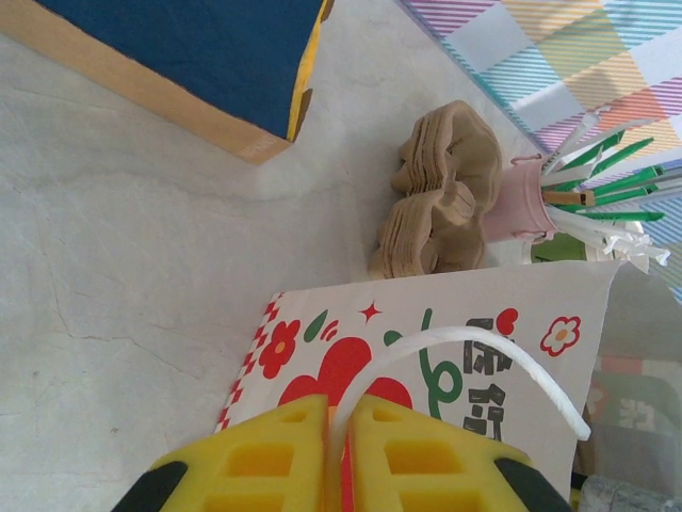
Tell me which of the point at x=627, y=49 and the point at x=103, y=465 sits nearer to the lens.
Between the point at x=627, y=49 and the point at x=103, y=465, the one that comes first in depth is the point at x=103, y=465.
How far back from the point at x=117, y=332 is the point at x=252, y=290 along the optical axis?
The range offset of the point at x=252, y=290 beyond the point at x=117, y=332 is 6.7 cm.
Does the gap between the lens and the point at x=60, y=338 exceed 40 cm?
nope
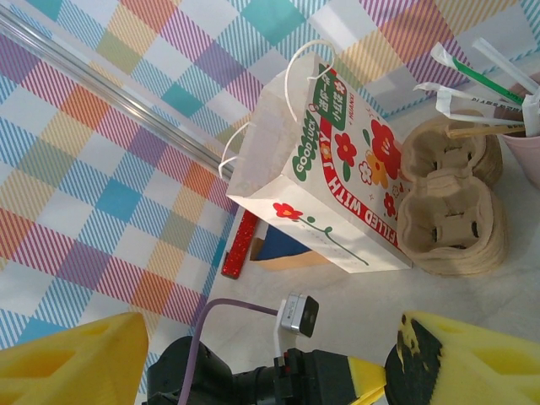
Tell me which of the point at x=64, y=268 and the point at x=508, y=288 sits nearer to the lens.
Between the point at x=64, y=268 and the point at x=508, y=288, the one that comes first in depth is the point at x=508, y=288.
Does the gap between the lens and the point at x=346, y=137 exceed 60 cm?
nope
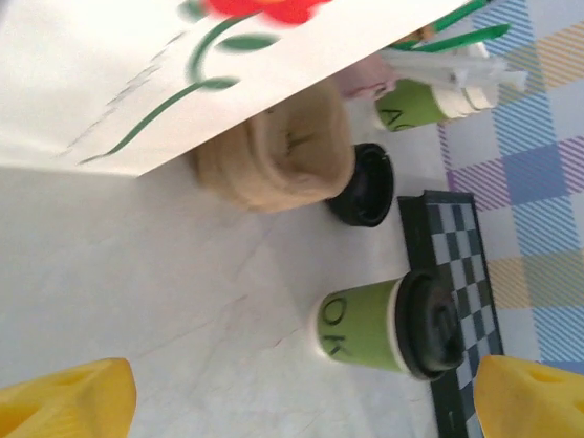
Tell me which of the point at x=105, y=210 and the point at x=14, y=389 sits nearer to the lens.
Between the point at x=105, y=210 and the point at x=14, y=389, the one that comes first in depth is the point at x=14, y=389.
Does the gap between the lens and the point at x=582, y=47 exceed 30 cm?
yep
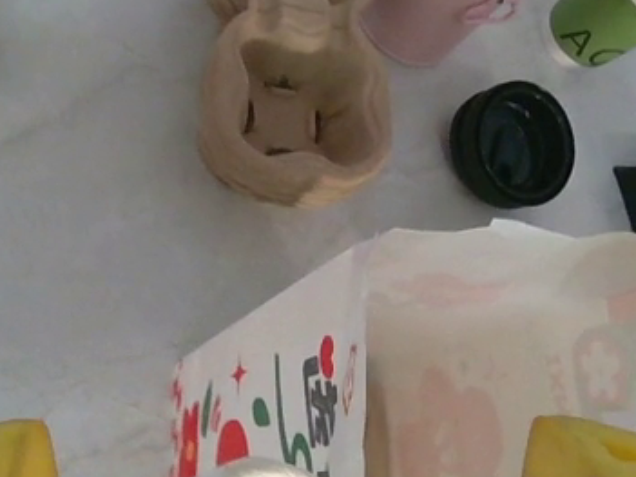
Tell me which of the point at x=173, y=401 and the point at x=573, y=26 sits nearer to the lens.
Between the point at x=173, y=401 and the point at x=573, y=26, the one that comes first in depth is the point at x=173, y=401.
Does the gap between the lens and the point at x=265, y=116 exceed 100 cm?
nope
